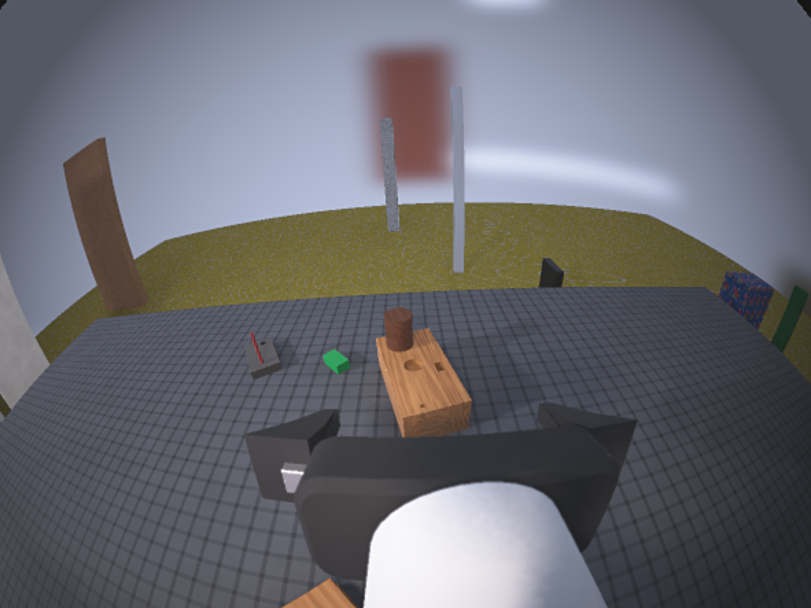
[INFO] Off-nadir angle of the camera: 61 deg
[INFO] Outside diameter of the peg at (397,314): 3.3 cm
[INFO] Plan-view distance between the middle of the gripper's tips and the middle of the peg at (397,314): 20.4 cm
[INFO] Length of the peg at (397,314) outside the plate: 4.1 cm
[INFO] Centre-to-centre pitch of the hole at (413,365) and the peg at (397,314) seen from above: 4.4 cm
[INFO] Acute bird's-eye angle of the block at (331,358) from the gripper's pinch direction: 46 deg
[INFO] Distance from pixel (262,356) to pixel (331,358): 10.8 cm
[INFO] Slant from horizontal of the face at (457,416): 90 deg
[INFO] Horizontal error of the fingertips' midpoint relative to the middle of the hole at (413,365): 16.2 cm
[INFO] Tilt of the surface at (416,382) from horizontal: 0 deg
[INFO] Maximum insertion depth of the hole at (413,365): 0.9 cm
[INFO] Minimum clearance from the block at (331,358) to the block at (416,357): 4.0 cm
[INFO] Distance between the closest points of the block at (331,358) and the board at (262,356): 6.2 cm
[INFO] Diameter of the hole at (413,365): 2.2 cm
